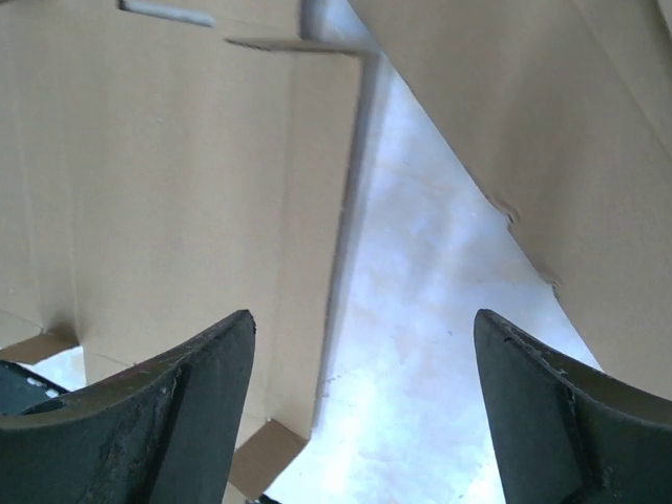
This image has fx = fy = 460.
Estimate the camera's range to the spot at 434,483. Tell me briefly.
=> Its depth is about 23.0 cm.
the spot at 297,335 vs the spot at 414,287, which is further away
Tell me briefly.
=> It's the spot at 297,335.
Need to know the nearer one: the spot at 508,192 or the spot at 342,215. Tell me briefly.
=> The spot at 508,192 is nearer the lens.
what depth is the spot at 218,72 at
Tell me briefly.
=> Its depth is about 20.2 cm.
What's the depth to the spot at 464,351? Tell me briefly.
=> Depth: 19.9 cm.
